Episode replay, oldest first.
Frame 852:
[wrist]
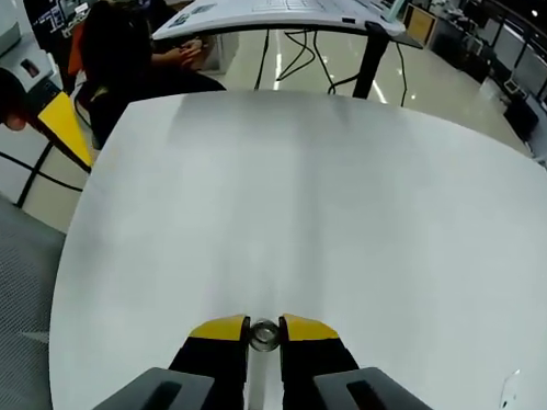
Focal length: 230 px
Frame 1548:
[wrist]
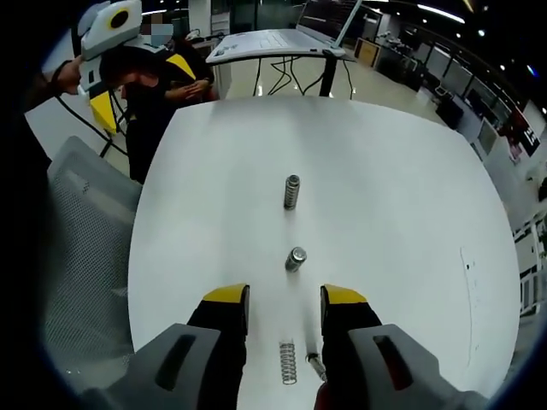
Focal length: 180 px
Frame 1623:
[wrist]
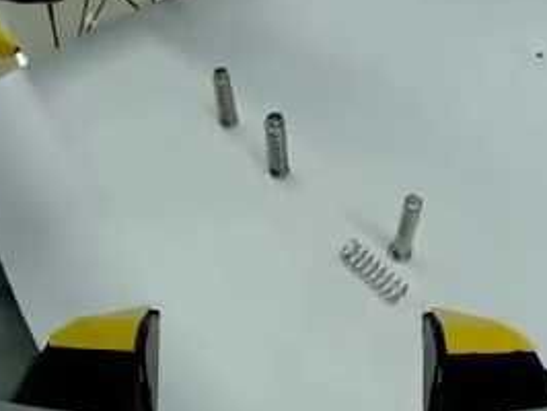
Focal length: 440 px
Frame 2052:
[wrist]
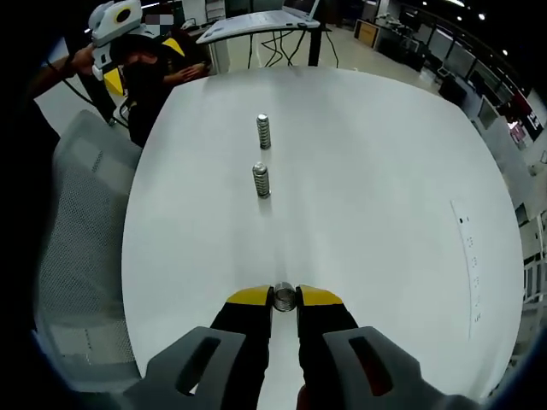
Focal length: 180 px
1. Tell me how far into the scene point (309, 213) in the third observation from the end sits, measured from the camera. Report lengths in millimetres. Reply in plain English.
About 236 mm from the camera.
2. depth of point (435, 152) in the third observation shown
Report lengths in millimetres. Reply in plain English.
The camera is 356 mm from point (435, 152) in the third observation shown.
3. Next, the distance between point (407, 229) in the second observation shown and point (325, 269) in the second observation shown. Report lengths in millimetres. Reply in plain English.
Roughly 152 mm in a straight line.
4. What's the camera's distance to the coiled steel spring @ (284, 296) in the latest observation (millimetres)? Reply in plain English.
108 mm or so.
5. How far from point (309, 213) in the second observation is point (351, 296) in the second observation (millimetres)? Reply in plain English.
Roughly 155 mm.
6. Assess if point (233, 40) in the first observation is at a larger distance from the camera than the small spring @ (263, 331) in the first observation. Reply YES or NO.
YES
